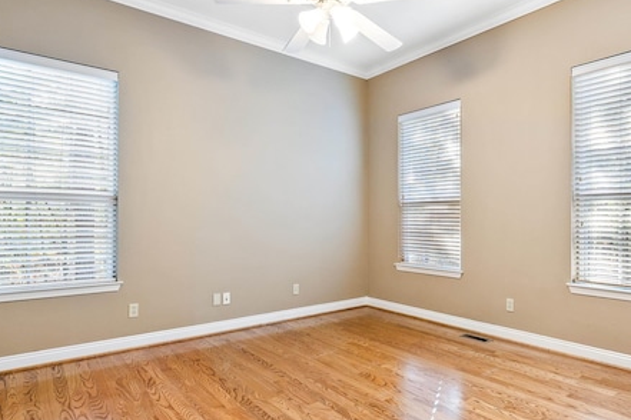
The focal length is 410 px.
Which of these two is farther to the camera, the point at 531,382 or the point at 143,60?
the point at 143,60

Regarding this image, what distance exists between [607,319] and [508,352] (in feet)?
2.65

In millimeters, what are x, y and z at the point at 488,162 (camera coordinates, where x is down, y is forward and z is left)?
(-464, 3850, -1696)

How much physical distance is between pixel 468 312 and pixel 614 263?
1447 millimetres

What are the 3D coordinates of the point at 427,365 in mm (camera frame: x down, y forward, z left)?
(1228, 3107, -889)

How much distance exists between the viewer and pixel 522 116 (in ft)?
11.7

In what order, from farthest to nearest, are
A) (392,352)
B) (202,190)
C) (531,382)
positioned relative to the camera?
(202,190) → (392,352) → (531,382)

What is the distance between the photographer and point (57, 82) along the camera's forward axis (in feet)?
11.4

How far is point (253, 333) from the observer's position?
4110 millimetres

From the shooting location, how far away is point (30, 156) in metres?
3.36

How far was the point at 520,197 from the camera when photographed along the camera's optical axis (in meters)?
3.57

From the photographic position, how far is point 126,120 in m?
3.74

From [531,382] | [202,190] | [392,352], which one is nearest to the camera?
[531,382]

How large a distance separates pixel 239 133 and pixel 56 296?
7.01 feet

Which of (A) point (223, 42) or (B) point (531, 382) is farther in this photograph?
(A) point (223, 42)

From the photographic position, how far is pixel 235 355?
3.47m

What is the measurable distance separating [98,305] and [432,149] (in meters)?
3.56

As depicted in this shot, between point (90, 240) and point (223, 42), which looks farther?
point (223, 42)

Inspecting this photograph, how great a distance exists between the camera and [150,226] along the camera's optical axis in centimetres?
383

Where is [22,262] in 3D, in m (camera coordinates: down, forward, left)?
(0.40, 3.30, 2.18)

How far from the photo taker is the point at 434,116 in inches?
176

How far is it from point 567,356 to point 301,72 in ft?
12.9

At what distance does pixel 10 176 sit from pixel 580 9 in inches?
181
